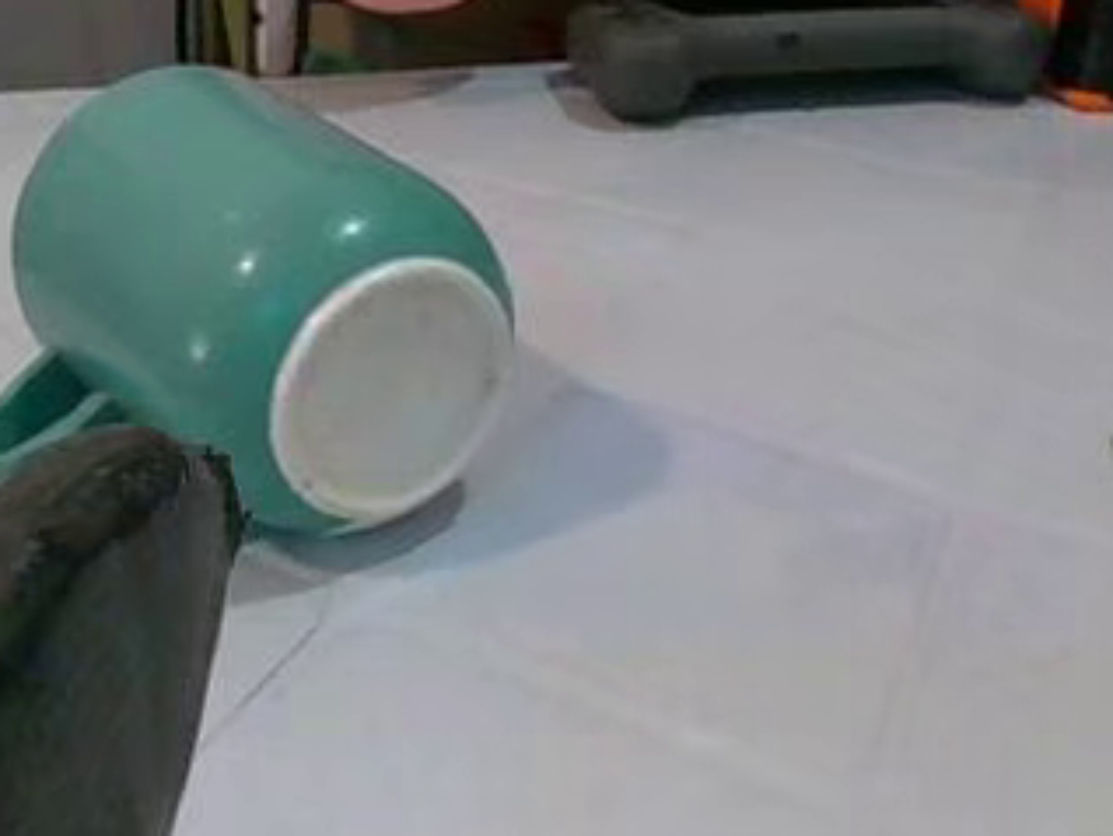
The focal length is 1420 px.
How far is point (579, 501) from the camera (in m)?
0.32
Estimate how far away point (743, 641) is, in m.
0.28
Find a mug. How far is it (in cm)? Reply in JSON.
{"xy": [257, 288], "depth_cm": 26.2}
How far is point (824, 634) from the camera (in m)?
0.28
